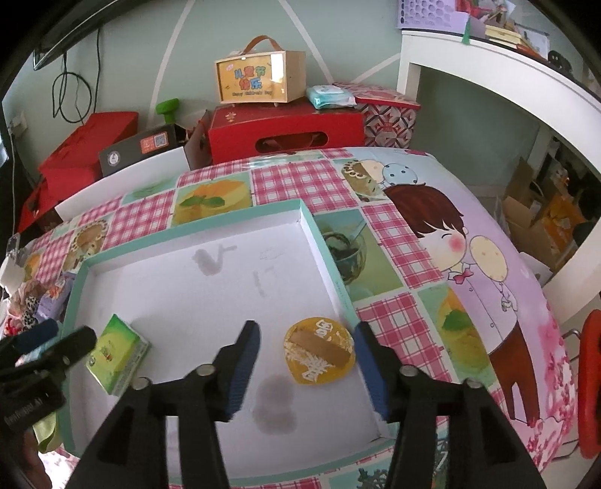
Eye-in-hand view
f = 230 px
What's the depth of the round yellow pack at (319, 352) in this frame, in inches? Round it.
6 in
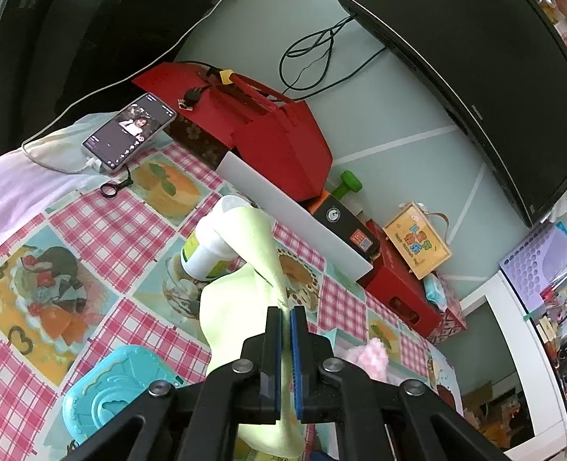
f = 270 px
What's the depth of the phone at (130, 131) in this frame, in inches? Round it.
13 in
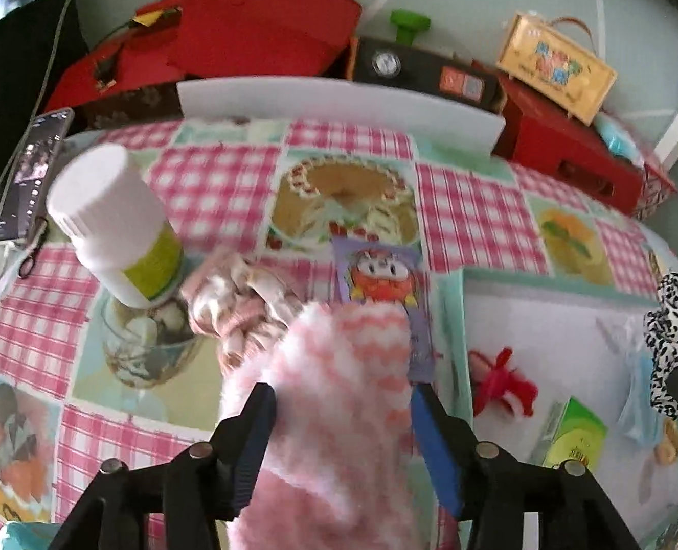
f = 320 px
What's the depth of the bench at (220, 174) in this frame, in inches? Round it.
10 in
